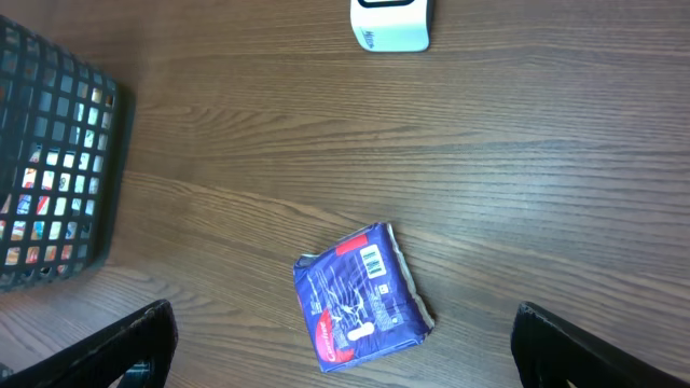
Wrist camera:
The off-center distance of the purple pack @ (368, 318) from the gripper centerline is 26 mm right.
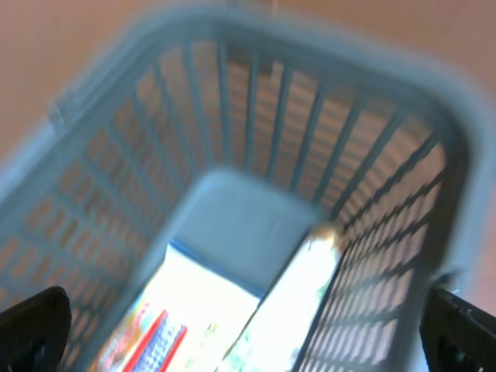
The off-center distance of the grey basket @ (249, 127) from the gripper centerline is 11 mm right.
